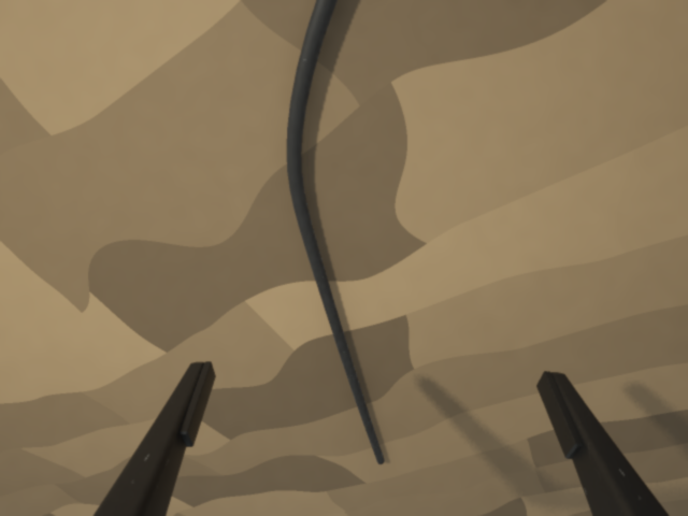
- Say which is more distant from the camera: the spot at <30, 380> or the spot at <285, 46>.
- That would be the spot at <30, 380>.
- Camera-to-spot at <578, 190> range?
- Its depth is about 0.168 m.
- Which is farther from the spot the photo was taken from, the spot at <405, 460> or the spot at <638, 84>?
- The spot at <405, 460> is further.
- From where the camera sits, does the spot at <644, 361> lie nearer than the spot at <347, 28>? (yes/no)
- No.
